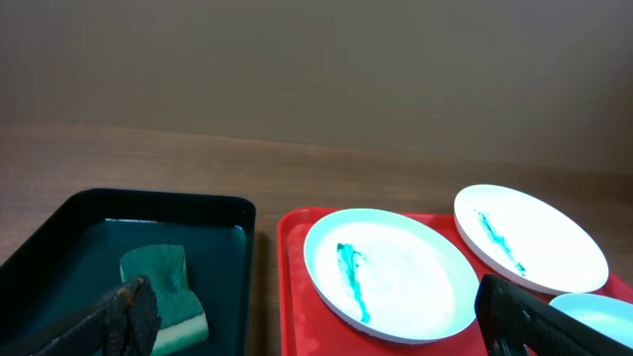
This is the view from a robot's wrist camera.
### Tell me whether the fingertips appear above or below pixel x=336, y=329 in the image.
above

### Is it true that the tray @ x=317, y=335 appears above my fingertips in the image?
no

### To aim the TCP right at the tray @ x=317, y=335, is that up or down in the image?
down

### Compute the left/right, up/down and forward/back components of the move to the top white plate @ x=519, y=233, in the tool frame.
28.0 cm to the right, 18.9 cm down and 29.1 cm forward

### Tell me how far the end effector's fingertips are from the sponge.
around 22.9 cm

